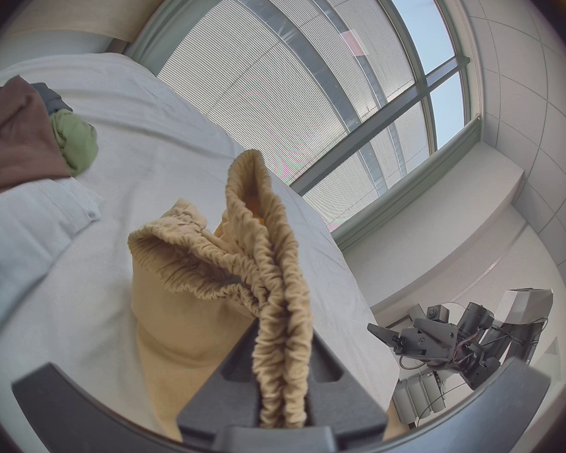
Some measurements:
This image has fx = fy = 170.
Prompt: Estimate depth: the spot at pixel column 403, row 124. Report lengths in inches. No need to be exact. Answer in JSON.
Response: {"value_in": 48}

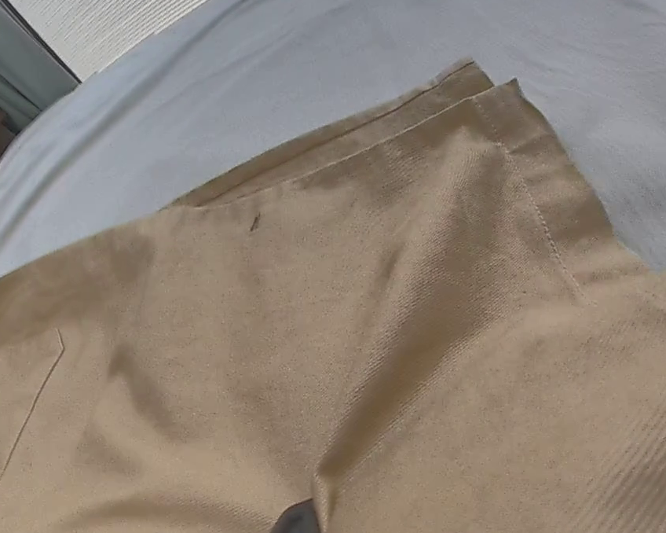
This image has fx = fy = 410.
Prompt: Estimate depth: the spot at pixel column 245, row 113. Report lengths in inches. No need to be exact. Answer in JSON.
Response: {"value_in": 12}

